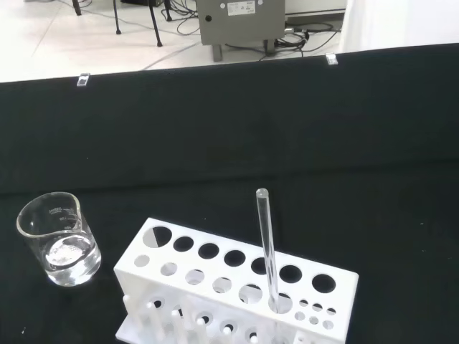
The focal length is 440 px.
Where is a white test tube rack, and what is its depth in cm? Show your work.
Pixel: (236, 284)
Edge pixels: (118, 280), (357, 280)
Span in pixels = 357 − 118 = 239 px
Real span ≈ 23.5 cm
Distance from the camera = focal length × real span ÷ span in pixels = 440 × 23.5 ÷ 239 = 43.3 cm
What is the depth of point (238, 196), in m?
0.62
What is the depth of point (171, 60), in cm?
246.2
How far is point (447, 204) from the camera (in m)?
0.58
